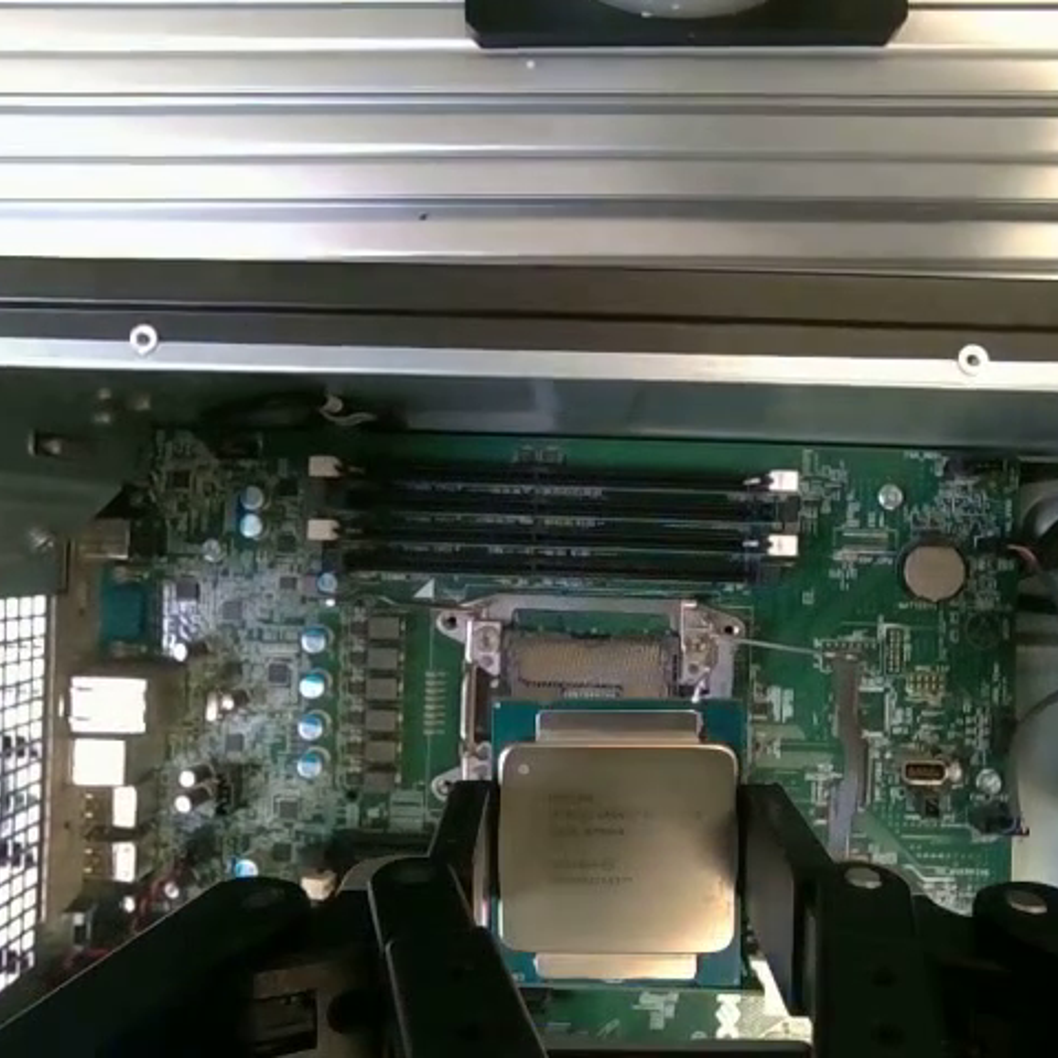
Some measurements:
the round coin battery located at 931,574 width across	22 mm
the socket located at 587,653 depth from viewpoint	288 mm
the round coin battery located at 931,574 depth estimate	286 mm
